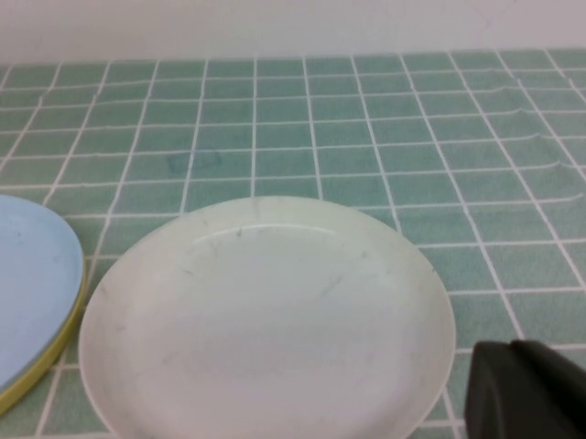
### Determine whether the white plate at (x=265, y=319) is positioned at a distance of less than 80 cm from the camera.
Yes.

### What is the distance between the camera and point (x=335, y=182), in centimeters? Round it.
Somewhere near 43 cm.

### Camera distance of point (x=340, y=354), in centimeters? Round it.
30 cm, roughly.

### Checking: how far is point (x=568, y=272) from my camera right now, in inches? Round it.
It's about 14 in away.

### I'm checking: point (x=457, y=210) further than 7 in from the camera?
Yes.

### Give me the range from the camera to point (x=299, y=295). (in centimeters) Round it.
33 cm, roughly.

